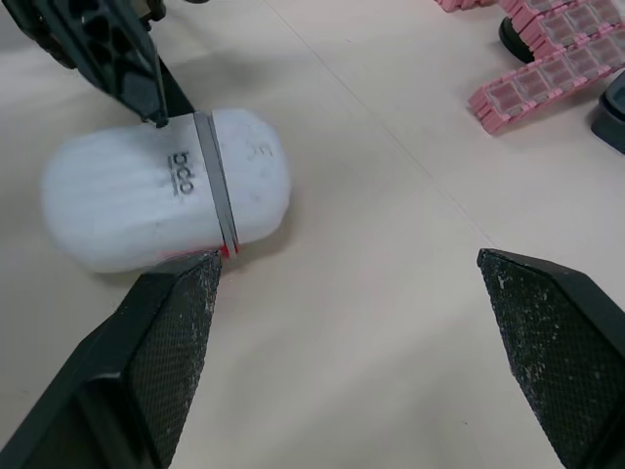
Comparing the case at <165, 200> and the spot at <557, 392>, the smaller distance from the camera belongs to the spot at <557, 392>.
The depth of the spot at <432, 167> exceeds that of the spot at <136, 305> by 18 centimetres.
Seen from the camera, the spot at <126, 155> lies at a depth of 16 centimetres.
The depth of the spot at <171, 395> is 7 centimetres.
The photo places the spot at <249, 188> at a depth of 17 centimetres.
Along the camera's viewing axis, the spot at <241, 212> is 17 centimetres out.
